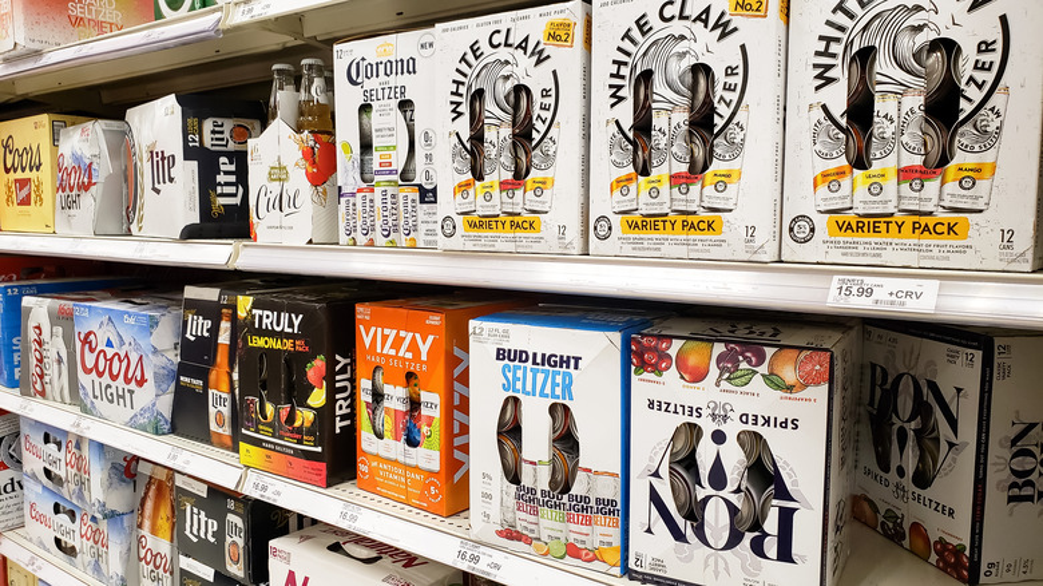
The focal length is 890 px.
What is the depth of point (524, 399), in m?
0.887
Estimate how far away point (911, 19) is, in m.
0.687
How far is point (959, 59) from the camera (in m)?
0.678
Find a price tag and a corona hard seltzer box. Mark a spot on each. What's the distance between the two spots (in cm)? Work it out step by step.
Price tag: at (884, 293), depth ≈ 68.9 cm
Corona hard seltzer box: at (387, 141), depth ≈ 99.9 cm
Offset in the image plane ≈ 46.7 cm
Depth offset = 99.9 − 68.9 = 31.0 cm
Straight-line distance = √(offset in the image plane² + depth offset²) = √(46.7² + 31.0²) = 56.1 cm
